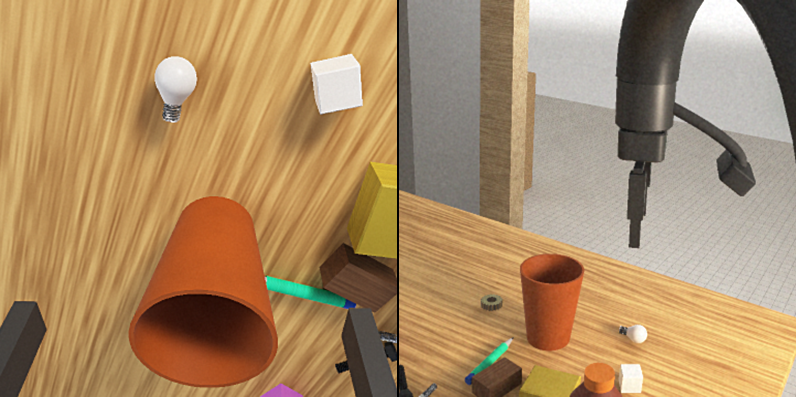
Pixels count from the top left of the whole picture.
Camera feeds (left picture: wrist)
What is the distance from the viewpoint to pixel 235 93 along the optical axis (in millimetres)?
279

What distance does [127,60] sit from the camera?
27.5 cm

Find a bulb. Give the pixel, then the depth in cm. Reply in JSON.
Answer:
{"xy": [175, 85], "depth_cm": 25.4}

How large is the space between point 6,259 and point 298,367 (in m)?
0.298

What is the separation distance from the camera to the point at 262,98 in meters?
0.279

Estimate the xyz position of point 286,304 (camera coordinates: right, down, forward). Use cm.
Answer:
(8.0, 9.7, 38.1)

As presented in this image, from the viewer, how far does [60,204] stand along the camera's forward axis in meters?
0.344

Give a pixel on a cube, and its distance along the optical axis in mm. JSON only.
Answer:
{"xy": [336, 84], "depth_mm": 243}

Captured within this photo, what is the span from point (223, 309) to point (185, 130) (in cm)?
13.3

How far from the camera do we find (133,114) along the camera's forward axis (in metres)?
0.295

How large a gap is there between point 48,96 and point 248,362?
220 mm

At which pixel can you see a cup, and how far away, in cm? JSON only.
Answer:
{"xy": [202, 322], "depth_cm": 30.5}

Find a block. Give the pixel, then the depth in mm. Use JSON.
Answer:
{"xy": [358, 278], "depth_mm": 324}

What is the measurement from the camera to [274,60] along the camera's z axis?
0.265 m

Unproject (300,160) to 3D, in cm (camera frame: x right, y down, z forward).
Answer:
(7.4, -2.7, 30.0)

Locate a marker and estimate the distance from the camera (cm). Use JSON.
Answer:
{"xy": [308, 292], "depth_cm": 35.6}

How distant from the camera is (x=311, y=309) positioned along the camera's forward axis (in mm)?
381

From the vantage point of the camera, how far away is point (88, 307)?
40.7 cm
